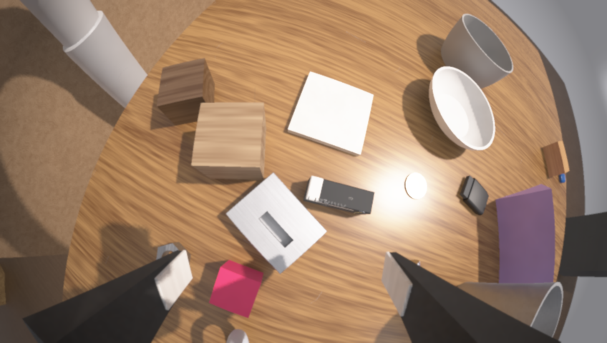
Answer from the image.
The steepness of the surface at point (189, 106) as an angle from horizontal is 90 degrees.
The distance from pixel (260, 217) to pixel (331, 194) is 58 mm.
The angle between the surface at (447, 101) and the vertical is 90 degrees.
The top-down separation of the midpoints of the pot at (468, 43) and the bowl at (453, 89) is 117 mm.
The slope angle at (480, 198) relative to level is 0 degrees.
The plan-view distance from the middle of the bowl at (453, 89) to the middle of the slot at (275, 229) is 232 mm.
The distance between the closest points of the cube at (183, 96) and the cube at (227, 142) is 10 mm.
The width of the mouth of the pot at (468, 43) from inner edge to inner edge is 96 mm.
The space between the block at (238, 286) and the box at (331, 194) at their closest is 68 mm.
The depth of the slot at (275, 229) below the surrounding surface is 13 mm.
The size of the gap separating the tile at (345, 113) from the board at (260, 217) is 42 mm.
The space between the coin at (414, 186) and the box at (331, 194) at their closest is 43 mm.
